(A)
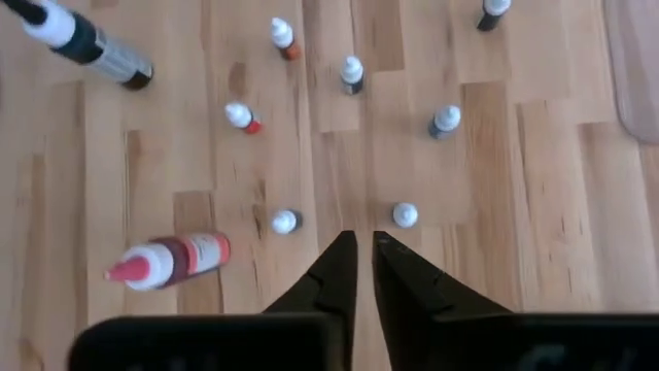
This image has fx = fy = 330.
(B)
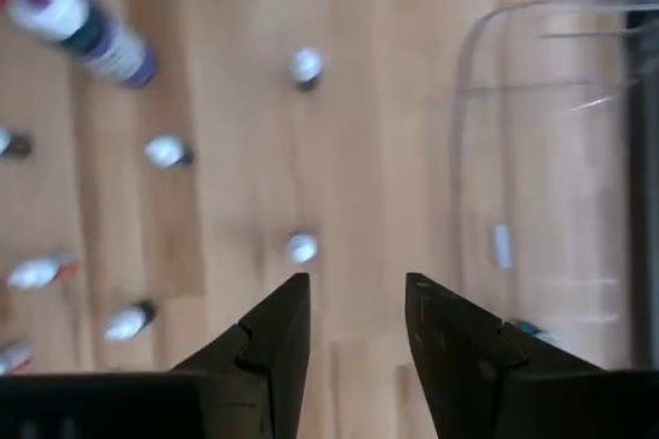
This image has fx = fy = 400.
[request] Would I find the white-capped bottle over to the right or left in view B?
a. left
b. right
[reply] a
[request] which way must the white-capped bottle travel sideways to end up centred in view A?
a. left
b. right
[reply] a
